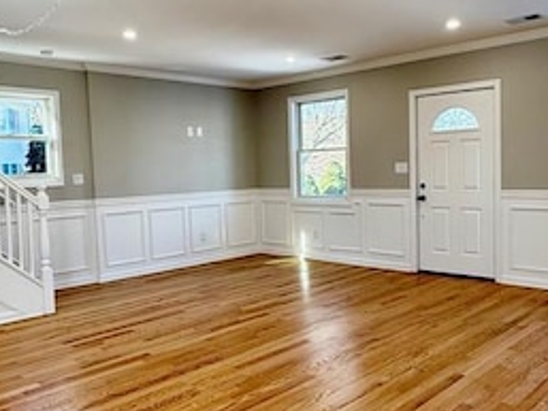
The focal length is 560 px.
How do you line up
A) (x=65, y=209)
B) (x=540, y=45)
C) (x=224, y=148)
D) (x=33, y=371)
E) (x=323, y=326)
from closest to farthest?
(x=33, y=371), (x=323, y=326), (x=540, y=45), (x=65, y=209), (x=224, y=148)

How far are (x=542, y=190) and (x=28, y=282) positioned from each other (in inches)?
190

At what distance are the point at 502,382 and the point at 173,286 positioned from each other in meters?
3.82

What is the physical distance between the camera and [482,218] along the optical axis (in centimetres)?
580

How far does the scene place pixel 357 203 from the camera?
22.8 feet

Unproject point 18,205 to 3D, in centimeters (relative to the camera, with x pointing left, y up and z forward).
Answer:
(226, 0, 509)

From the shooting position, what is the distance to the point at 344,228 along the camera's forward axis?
7156 millimetres

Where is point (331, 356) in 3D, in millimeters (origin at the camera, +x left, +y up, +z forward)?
(-387, -992, 3661)

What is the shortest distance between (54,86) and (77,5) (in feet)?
7.28

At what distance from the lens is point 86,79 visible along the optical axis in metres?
6.44

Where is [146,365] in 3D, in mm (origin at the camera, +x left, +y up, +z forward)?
(818, -1037, 3675)

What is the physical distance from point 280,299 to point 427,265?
197 cm

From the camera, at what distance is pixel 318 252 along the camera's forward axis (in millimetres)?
7480

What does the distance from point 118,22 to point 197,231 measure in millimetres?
3368

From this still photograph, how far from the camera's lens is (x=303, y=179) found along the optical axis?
769 centimetres

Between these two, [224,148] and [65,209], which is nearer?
[65,209]

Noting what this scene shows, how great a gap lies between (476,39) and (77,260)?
193 inches

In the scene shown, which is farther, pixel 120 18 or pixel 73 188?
pixel 73 188

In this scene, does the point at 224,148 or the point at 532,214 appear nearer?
the point at 532,214

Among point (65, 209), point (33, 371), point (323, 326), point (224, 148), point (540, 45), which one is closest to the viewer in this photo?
point (33, 371)

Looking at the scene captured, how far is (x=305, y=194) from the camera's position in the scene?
25.2 feet

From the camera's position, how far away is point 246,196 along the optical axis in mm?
8062

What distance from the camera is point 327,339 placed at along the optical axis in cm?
402
